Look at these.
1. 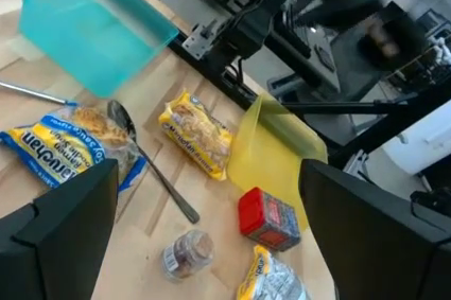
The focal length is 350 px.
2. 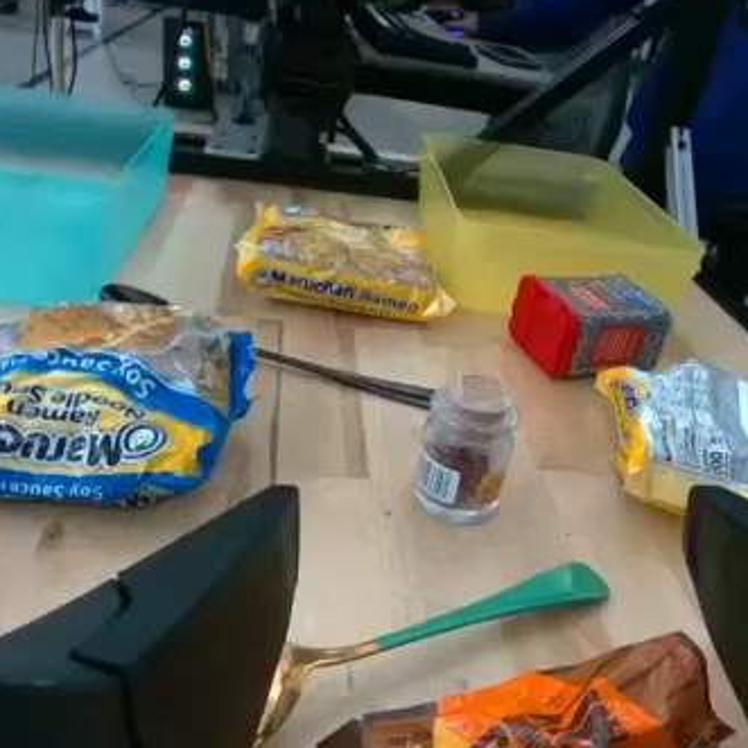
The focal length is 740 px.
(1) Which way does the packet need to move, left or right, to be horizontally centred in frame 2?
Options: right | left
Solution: right
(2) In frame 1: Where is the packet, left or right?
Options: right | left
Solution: left
